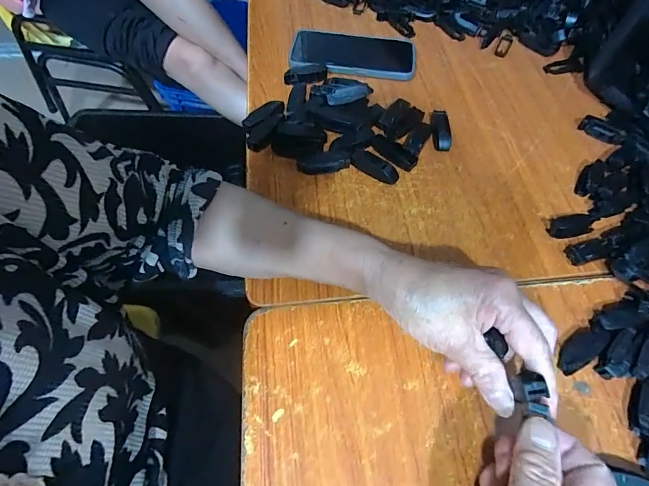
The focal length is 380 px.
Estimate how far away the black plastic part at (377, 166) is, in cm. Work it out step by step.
Opposite edges: (352, 154), (397, 181)
True size parallel to the image plane ≈ 5.6 cm
Size in the image = √((397 − 352)² + (181 − 154)²) = 52 px
Depth = focal length × true size / size in the image = 380 × 5.6 / 52 = 40.9 cm
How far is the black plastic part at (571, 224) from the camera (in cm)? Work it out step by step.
Opposite edges: (545, 227), (596, 218)
True size parallel to the image plane ≈ 5.2 cm
Size in the image = √((596 − 545)² + (227 − 218)²) = 52 px
Depth = focal length × true size / size in the image = 380 × 5.2 / 52 = 38.0 cm
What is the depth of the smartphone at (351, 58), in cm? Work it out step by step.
Opposite edges: (291, 48), (415, 62)
True size parallel to the image plane ≈ 16.8 cm
Size in the image = √((415 − 291)² + (62 − 48)²) = 125 px
Depth = focal length × true size / size in the image = 380 × 16.8 / 125 = 51.1 cm
